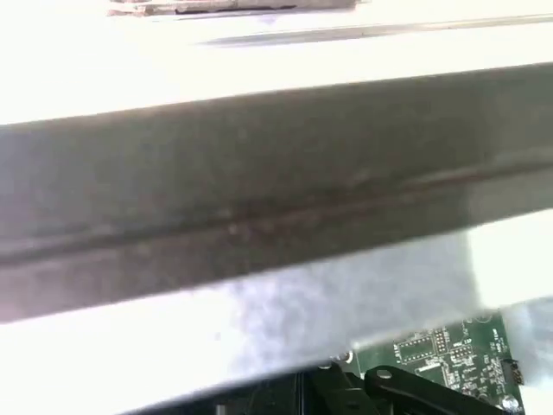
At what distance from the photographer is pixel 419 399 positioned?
12.3 cm

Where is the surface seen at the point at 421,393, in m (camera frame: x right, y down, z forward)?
(0.054, 0.067, 0.125)

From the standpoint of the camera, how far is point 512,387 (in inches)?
7.40

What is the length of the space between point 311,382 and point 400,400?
0.03 m

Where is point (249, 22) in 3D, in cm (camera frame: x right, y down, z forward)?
(-1.6, -11.6, 21.0)

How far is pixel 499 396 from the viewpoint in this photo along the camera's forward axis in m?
0.19

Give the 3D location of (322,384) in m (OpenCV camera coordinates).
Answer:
(0.018, 0.066, 0.129)

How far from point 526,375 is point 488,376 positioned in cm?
4.0

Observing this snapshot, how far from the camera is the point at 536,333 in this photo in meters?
0.21

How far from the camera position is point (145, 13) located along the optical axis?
0.664 feet

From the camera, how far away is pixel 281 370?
5.45 inches

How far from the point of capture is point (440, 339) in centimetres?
18.4

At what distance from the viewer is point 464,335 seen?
0.19 meters

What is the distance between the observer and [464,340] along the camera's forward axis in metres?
0.19

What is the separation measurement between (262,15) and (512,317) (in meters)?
0.24
